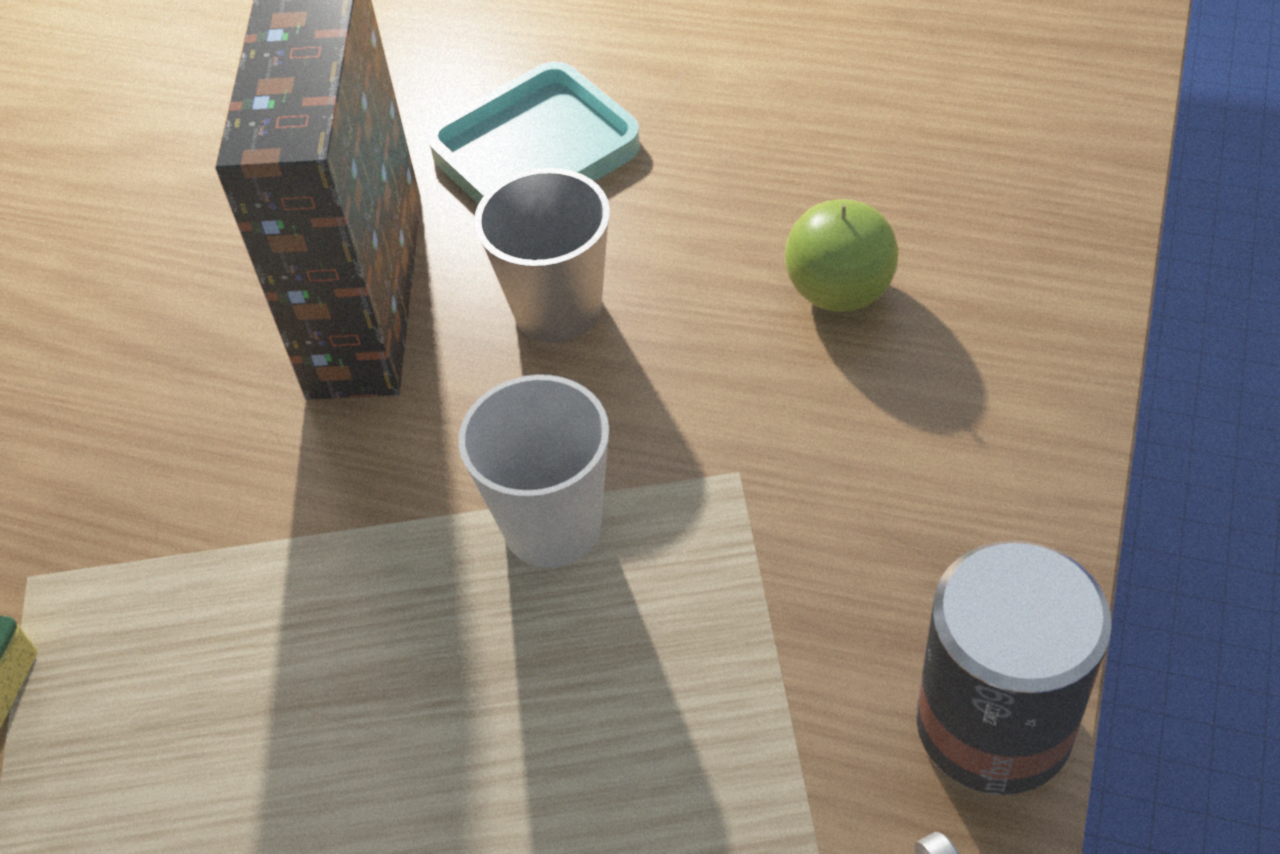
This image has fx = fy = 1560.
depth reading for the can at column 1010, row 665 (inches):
25.3
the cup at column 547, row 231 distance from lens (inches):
36.0
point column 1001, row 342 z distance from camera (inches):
34.9
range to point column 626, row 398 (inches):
34.7
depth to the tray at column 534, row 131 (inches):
40.1
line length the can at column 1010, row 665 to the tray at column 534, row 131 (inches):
20.7
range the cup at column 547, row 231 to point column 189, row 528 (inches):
10.4
